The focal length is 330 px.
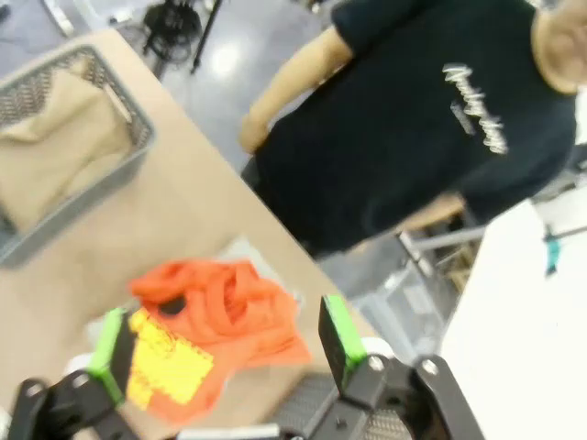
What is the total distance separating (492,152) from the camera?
428 millimetres

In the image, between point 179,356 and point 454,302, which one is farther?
point 454,302

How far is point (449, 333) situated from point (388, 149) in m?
0.606

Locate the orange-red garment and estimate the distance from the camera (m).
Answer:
[225, 297], 0.462 m

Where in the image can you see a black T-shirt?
(413, 120)

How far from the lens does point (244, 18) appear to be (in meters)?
1.955

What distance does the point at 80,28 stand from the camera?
133.0 centimetres

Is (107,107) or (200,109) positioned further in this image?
(200,109)

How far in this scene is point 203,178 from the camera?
0.575 meters

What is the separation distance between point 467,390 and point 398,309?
44.25 inches

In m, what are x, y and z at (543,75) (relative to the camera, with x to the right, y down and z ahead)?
(0.343, -0.209, 0.330)

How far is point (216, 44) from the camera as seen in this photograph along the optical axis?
1775 millimetres

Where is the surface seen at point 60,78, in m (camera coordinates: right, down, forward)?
(-0.316, -0.205, 0.345)

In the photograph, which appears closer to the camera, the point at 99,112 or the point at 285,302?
the point at 99,112

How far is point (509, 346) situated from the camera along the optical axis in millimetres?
1048

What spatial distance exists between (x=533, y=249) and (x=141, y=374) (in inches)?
69.17

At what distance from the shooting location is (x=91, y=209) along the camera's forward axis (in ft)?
1.492

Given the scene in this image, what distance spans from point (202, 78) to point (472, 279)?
1.614 m

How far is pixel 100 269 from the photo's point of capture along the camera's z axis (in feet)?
1.468
